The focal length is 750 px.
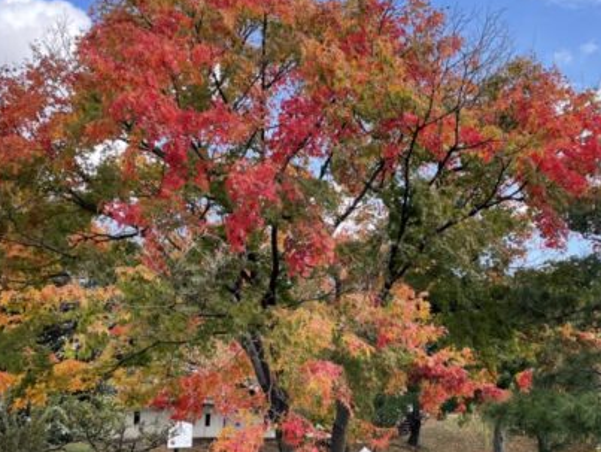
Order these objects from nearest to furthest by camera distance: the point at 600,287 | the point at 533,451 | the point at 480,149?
the point at 600,287 → the point at 480,149 → the point at 533,451

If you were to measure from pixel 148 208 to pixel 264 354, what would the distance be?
88.8 inches

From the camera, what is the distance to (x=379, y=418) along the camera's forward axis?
24.4 metres

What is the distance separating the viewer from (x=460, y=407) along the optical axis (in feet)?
42.1

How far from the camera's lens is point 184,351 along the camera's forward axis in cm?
941

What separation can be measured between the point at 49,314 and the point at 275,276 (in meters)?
2.67

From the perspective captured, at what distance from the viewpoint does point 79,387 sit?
937cm

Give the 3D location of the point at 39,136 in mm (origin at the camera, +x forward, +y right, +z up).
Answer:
(8785, -2873, 973)

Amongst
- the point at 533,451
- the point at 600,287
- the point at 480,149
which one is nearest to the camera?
the point at 600,287

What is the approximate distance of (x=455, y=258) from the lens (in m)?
9.33

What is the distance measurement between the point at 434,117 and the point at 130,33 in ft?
11.6

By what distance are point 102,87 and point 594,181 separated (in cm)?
544

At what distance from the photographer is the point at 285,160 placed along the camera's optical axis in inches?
343

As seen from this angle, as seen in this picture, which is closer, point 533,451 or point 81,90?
point 81,90

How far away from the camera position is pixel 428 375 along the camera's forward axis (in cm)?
999

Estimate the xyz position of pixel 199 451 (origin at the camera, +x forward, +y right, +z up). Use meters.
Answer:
(30.85, -4.17, -9.30)

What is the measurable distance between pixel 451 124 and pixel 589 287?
247 cm

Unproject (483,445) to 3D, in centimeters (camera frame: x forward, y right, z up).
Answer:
(3464, 879, -1051)

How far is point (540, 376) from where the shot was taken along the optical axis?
784cm

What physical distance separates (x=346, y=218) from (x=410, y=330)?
2.10m

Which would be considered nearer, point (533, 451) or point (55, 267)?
point (55, 267)

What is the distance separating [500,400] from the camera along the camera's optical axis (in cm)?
736

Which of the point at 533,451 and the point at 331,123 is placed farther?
the point at 533,451
